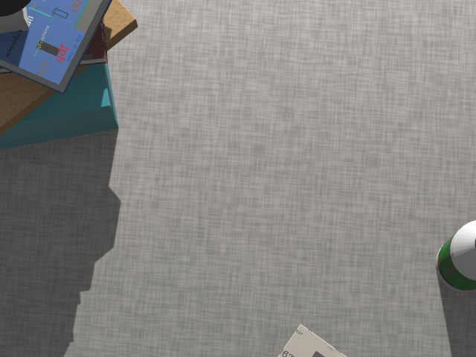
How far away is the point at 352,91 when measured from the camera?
1.320 metres

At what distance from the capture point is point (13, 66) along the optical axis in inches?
45.99

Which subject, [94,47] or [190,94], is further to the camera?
[190,94]

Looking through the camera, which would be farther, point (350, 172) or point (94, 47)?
point (350, 172)

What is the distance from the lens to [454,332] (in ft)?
4.127

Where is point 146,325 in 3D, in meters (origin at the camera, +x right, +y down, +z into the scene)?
(-0.101, 0.162, 1.260)

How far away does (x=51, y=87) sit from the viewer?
3.874 feet

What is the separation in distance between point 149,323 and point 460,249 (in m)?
0.351

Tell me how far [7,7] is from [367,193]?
17.94 inches

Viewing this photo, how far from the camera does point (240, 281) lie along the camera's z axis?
1.271 metres

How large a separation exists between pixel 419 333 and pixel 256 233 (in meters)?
0.210

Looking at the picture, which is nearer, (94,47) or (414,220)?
(94,47)

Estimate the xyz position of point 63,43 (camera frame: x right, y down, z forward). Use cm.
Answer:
(-17.7, -13.7, 115.8)

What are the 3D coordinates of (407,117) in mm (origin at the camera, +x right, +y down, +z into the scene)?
(195, -71, 1314)

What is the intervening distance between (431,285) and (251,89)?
0.303m

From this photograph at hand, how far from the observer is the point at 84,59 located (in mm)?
1190

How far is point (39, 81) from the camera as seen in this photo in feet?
3.873

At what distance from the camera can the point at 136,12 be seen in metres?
1.342

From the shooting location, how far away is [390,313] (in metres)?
1.263

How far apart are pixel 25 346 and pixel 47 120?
0.251 metres

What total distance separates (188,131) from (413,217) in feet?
0.898
